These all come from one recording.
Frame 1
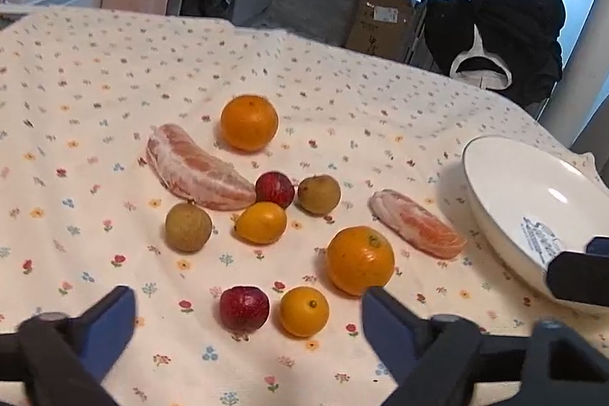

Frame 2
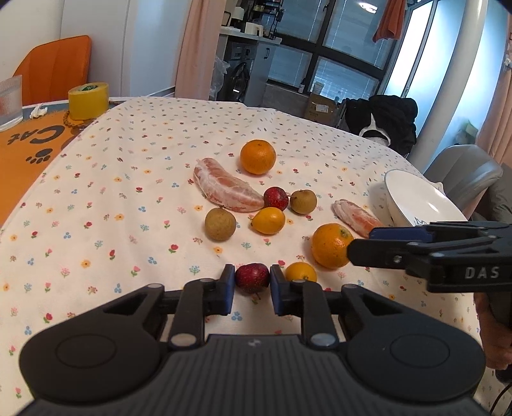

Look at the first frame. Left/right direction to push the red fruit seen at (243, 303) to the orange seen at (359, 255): right.
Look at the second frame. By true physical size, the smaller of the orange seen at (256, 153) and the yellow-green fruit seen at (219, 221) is the yellow-green fruit.
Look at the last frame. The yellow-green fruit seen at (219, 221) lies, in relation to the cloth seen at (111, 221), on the right side of it in the image.
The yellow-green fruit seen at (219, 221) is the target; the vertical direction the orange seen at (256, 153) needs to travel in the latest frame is down.
